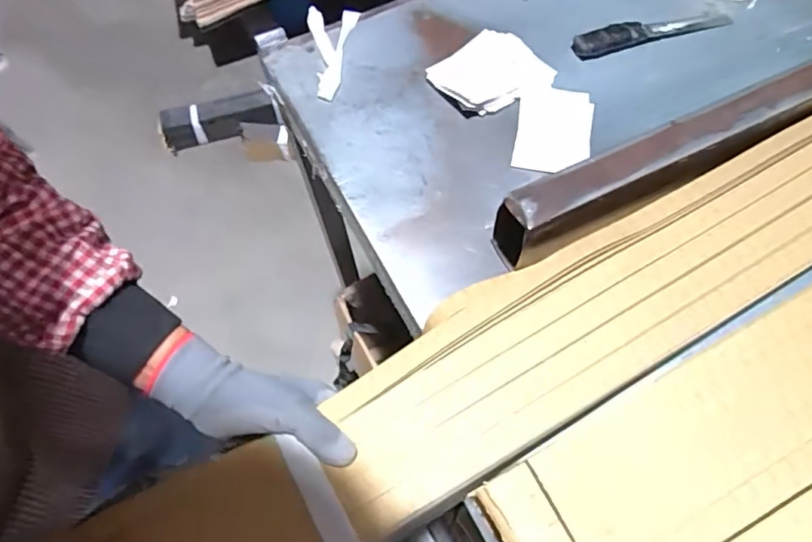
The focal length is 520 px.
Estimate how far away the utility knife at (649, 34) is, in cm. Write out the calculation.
Opposite edges: (573, 52), (724, 14)
Actual size across the line of sight ~ 18.7 cm
Size in the image = sqrt((724 - 573)**2 + (52 - 14)**2) = 156 px
Distance = focal length * actual size / size in the image = 520 * 18.7 / 156 = 62.3 cm
